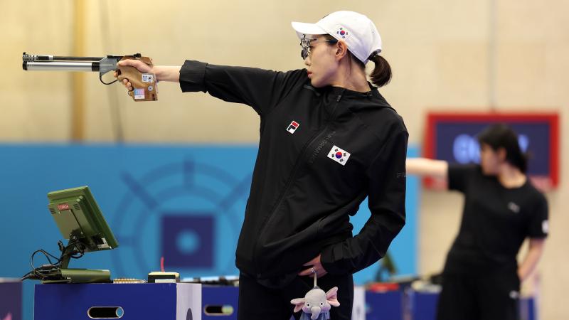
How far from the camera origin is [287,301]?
5.35 metres

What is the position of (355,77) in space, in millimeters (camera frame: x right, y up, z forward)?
(240, 281, 5590)

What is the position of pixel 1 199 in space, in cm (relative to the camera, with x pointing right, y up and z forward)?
(-220, -31, 1284)

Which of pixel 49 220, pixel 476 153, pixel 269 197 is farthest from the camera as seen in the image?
pixel 476 153

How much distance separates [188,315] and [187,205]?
778 centimetres

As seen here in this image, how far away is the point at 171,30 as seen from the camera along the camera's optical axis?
14.7 m

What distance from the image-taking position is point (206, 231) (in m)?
13.8

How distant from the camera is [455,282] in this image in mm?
9406

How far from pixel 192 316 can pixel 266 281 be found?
1.03m

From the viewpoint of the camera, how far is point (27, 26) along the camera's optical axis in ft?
46.3

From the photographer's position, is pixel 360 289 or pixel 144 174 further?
pixel 144 174

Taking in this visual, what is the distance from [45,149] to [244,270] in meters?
8.26

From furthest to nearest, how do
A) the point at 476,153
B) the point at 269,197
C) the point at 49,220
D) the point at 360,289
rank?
the point at 476,153
the point at 49,220
the point at 360,289
the point at 269,197

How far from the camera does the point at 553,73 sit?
16141 millimetres

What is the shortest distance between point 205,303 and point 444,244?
8.57 m

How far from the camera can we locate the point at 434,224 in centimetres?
1573

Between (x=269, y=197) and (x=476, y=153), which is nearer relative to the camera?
(x=269, y=197)

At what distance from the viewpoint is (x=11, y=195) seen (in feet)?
42.4

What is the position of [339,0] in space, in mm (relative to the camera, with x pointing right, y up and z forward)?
(506, 1466, 15117)

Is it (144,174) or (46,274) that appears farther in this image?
(144,174)

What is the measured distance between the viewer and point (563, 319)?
15992 mm

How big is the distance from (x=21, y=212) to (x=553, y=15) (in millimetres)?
6039

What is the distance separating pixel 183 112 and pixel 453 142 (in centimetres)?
258
